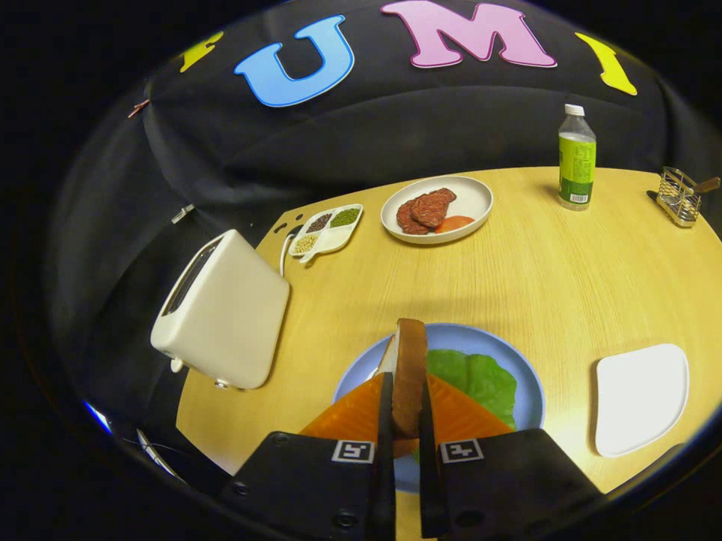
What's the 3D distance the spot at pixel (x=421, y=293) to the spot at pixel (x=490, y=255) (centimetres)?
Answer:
12
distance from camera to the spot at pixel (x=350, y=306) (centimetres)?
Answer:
36
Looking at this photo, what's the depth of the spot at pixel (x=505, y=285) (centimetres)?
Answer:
27
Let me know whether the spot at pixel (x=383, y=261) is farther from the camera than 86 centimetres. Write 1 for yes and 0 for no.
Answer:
0
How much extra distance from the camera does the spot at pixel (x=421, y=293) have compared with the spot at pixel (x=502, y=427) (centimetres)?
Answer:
25
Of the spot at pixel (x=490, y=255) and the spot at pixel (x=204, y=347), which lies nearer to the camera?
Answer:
spot at pixel (x=204, y=347)
